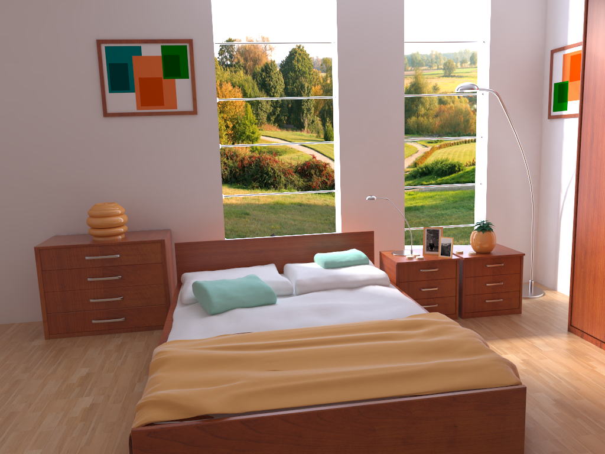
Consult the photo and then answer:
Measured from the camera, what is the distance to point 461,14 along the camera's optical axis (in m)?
5.70

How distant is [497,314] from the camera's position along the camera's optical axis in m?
3.60

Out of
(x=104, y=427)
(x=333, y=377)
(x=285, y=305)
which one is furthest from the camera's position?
(x=285, y=305)

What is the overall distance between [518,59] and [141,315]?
339 centimetres

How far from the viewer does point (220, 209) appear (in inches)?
153

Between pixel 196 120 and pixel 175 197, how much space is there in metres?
0.58

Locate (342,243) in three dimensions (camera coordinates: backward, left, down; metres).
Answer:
(-3.81, -0.29, 0.12)

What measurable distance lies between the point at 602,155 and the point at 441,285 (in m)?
1.23

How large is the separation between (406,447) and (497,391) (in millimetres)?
394

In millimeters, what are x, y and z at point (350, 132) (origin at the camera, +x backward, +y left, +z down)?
(-3947, -363, -710)

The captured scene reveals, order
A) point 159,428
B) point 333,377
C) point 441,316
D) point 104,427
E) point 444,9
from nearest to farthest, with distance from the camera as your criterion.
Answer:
point 159,428 < point 333,377 < point 104,427 < point 441,316 < point 444,9

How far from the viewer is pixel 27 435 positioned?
229cm

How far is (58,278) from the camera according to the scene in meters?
3.39

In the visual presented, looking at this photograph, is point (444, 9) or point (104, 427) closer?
point (104, 427)

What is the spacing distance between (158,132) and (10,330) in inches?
67.7

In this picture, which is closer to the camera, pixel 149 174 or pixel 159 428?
pixel 159 428

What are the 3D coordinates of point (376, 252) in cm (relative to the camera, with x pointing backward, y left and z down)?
(-413, -58, 20)

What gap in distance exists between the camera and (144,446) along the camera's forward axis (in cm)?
176

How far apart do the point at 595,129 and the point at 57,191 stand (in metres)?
3.47

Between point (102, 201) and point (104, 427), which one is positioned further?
point (102, 201)

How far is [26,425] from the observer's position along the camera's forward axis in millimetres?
2370

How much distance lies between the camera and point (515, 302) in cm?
361

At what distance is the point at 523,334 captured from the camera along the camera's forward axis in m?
3.25
